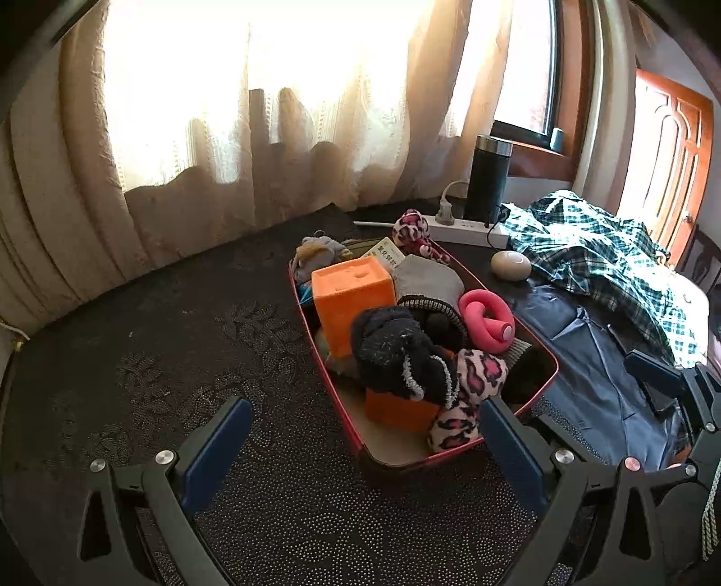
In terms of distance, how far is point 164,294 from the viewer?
1.113 ft

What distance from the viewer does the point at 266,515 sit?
0.518ft

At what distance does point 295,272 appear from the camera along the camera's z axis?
0.267m

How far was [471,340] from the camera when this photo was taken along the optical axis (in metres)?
0.204

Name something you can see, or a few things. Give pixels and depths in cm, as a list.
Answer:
- dark dotted tablecloth (149,352): 26.2 cm
- red container (547,361): 19.5 cm

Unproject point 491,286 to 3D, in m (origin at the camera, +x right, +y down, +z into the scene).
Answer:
(0.179, -0.042, 0.360)

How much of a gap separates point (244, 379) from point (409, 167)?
1.553ft

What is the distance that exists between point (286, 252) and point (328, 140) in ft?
0.708

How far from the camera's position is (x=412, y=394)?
0.153m

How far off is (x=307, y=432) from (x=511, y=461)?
0.175 metres

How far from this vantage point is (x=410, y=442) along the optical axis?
0.204m

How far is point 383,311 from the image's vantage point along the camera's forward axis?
0.170 meters

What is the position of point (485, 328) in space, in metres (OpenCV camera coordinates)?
(0.094, 0.009, 0.202)

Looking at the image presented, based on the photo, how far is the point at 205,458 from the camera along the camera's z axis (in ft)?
0.221

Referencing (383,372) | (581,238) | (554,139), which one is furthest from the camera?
(554,139)

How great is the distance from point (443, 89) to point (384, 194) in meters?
0.249

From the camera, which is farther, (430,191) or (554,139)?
(554,139)
